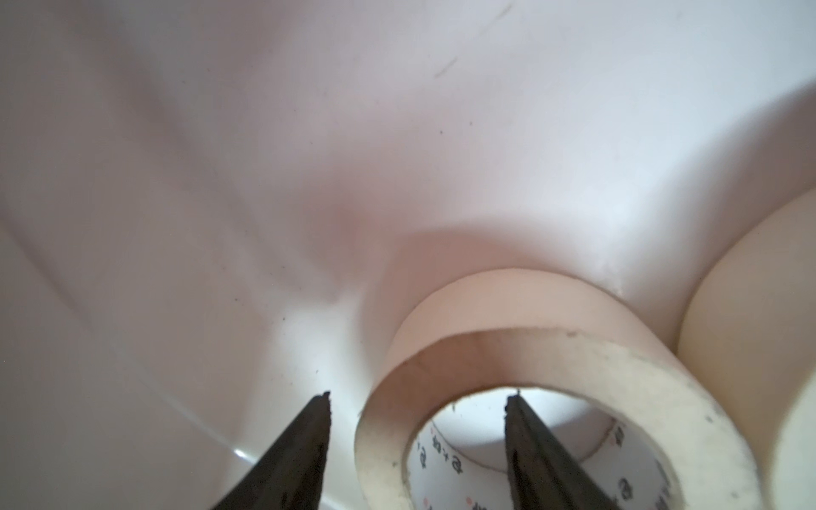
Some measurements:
(1) Figure out if the end effector must move up or down in its own image frame to point at the roll @ (x=746, y=347).
Solution: up
(2) Is the roll @ (x=746, y=347) found on the right side of the jaws from the camera's view?
Solution: yes
(3) Quick one: depth of the roll @ (x=746, y=347), in meters? Roughly is fine. Just the number.
Solution: 0.08
